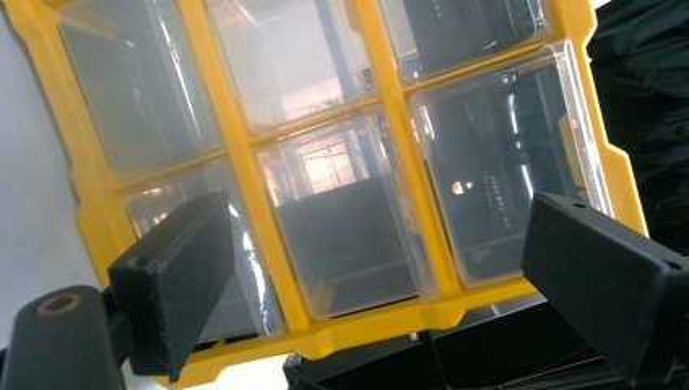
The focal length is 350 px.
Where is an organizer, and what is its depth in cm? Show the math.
Location: (381, 117)
Edges: (80, 198), (590, 80)
Size in pixels = √((590 − 80)² + (198 − 80)²) = 523 px
Actual size ≈ 29.9 cm
Depth = focal length × actual size / size in pixels = 350 × 29.9 / 523 = 20.0 cm
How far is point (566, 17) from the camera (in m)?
0.176
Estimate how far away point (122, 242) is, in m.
0.221
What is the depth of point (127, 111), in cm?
22.1
